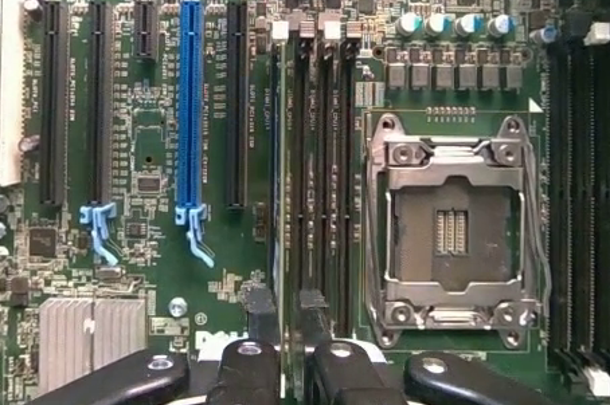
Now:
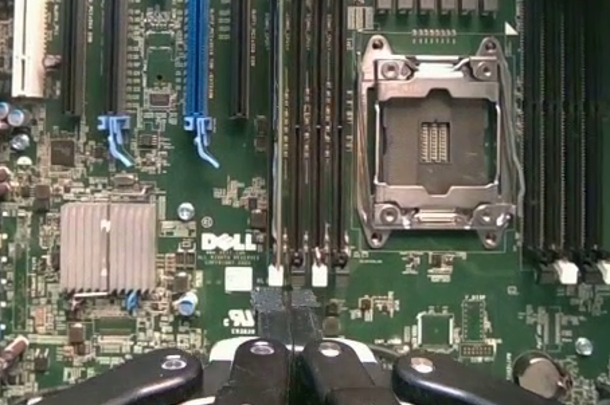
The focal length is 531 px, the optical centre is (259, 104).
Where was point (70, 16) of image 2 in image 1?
[49, 95]
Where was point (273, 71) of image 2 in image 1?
[274, 158]
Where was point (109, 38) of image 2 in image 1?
[92, 118]
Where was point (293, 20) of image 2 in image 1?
[296, 99]
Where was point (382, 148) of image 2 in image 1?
[393, 239]
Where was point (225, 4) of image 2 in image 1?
[220, 79]
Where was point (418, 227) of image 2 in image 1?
[433, 327]
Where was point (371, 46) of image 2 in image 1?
[382, 125]
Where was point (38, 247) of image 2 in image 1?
[15, 346]
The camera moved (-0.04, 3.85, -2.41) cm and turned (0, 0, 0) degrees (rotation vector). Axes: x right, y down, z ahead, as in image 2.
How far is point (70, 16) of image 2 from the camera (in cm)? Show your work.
Match in image 1: (49, 95)
Lens distortion: small
Without the rotation = (49, 95) rotated by (0, 0, 0) degrees = (49, 95)
Disparity in y = 95 − 16 = 79 px
Pixels from centre = 95 − 104 = -9 px
Depth = (focal length × move down − pixels from centre × move ahead) ÷ disparity = (531 × 3.85 − (-9) × (-2.41)) ÷ 79 = (2044.35 − 21.69) ÷ 79 = 2022.66 ÷ 79 = 25.6 cm
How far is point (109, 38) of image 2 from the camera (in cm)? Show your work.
Match in image 1: (92, 118)
Lens distortion: small
Without the rotation = (92, 118) rotated by (0, 0, 0) degrees = (92, 118)
Disparity in y = 118 − 38 = 80 px
Pixels from centre = 118 − 104 = 14 px
Depth = (focal length × move down − pixels from centre × move ahead) ÷ disparity = (531 × 3.85 − 14 × (-2.41)) ÷ 80 = (2044.35 − (-33.74)) ÷ 80 = 2078.09 ÷ 80 = 26.0 cm
